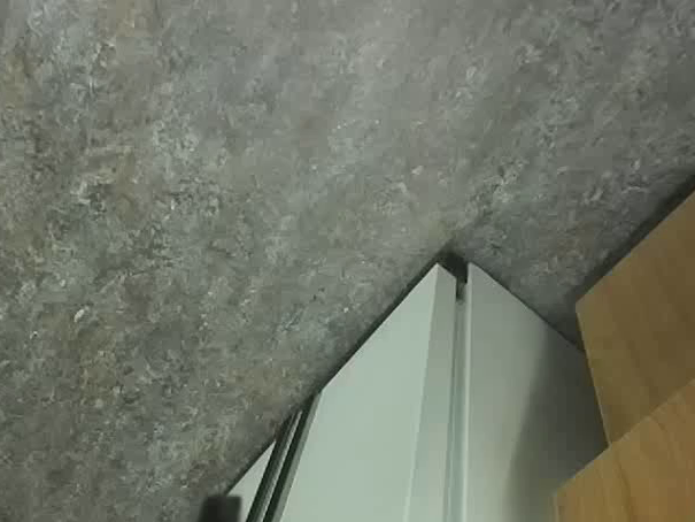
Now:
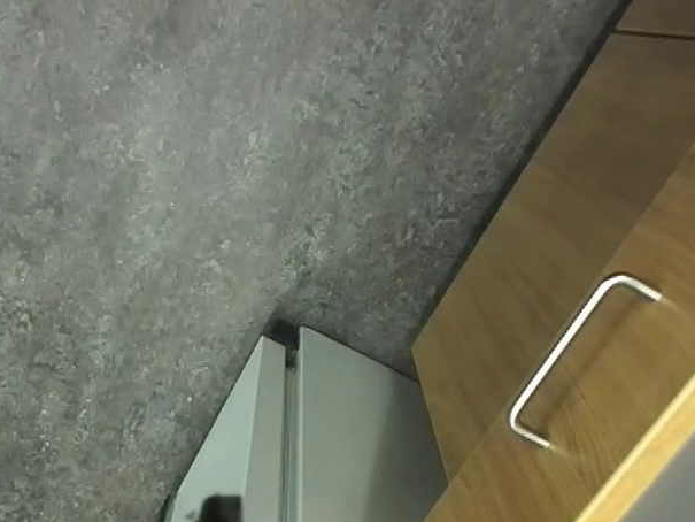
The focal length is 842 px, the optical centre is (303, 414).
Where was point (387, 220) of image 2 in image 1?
[579, 177]
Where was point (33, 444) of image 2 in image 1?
[193, 321]
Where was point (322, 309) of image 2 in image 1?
[493, 251]
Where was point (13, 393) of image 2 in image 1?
[186, 270]
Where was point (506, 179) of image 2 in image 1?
out of view
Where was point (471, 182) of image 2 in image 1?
[672, 155]
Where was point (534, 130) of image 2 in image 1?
out of view
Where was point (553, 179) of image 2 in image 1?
out of view
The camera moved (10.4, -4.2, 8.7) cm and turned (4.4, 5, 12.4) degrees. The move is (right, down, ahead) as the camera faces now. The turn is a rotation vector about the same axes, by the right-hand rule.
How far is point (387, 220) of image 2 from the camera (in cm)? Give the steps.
Match in image 1: (579, 177)
Lens distortion: small
With the camera's turn undone = (579, 177) rotated by (-4.4, -5, -12.4) degrees = (448, 206)
Shift in x = 448 - 387 = 61 px
Pixels from centre = 448 - 303 = 145 px
Depth = (focal length * move right - pixels from centre * move ahead) / shift = (842 * 10.4 - 145 * 8.7) / 61 = (8756.8 - 1261.5) / 61 = 7495.3 / 61 = 122.9 cm
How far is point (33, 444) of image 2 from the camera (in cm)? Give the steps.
Match in image 1: (193, 321)
Lens distortion: small
With the camera's turn undone = (193, 321) rotated by (-4.4, -5, -12.4) degrees = (108, 419)
Shift in x = 108 - 33 = 75 px
Pixels from centre = 108 - 303 = -195 px
Depth = (focal length * move right - pixels from centre * move ahead) / shift = (842 * 10.4 - (-195) * 8.7) / 75 = (8756.8 - (-1696.5)) / 75 = 10453.3 / 75 = 139.4 cm
